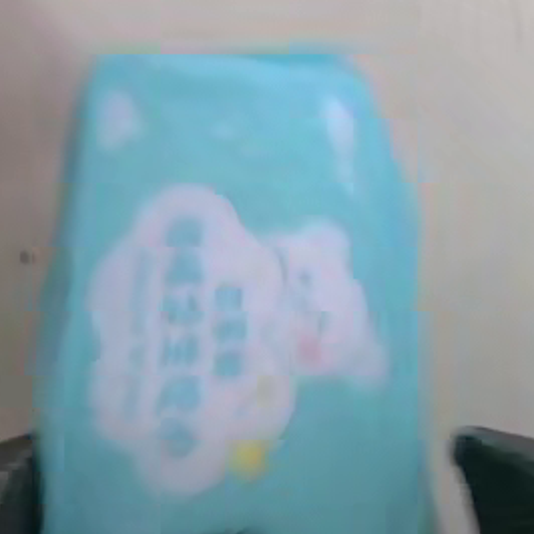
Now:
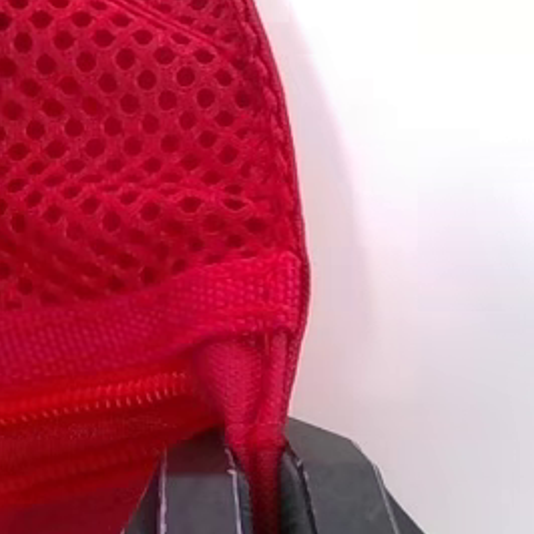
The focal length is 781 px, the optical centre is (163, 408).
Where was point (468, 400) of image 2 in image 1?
out of view
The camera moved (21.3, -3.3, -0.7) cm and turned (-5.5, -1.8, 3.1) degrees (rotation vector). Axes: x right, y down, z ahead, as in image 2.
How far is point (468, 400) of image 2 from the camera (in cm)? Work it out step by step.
In image 1: out of view, so can't triangulate
Depth by eye ≈ 12.4 cm
